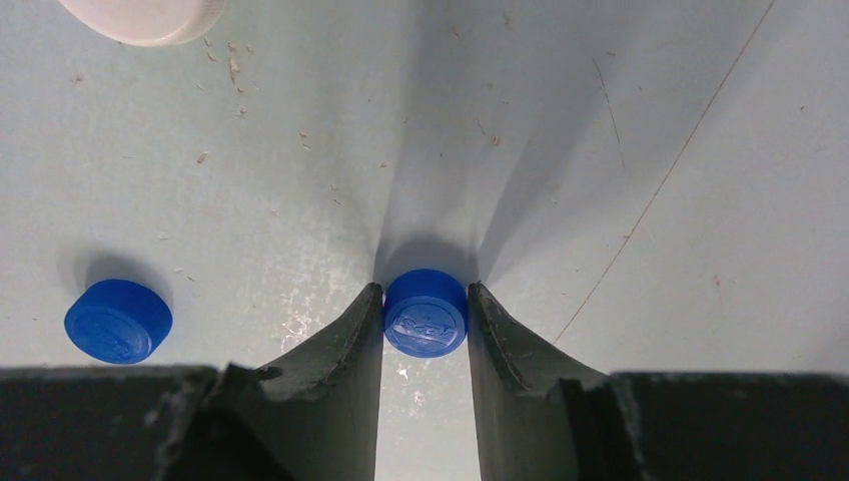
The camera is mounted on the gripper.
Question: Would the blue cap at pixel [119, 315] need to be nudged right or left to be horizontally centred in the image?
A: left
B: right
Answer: B: right

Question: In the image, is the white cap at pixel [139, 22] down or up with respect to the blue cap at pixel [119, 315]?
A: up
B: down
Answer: A: up

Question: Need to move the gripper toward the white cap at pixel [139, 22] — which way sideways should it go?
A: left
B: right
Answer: A: left

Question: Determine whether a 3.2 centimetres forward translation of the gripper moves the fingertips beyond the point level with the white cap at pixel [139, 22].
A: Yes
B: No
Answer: A: Yes

